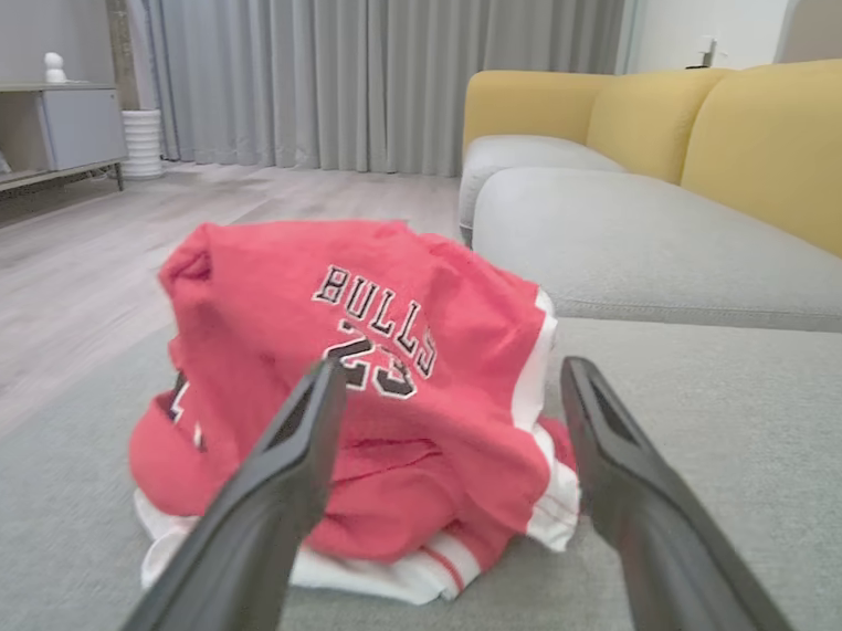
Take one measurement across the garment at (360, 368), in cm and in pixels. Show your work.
Real size: about 16.0 cm
Opposite edges: (346, 589), (370, 221)
Apparent size = sqrt((370 - 346)^2 + (589 - 221)^2) = 369 px
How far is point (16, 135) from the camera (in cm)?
214.3
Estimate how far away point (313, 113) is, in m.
3.559
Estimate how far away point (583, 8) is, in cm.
330.9
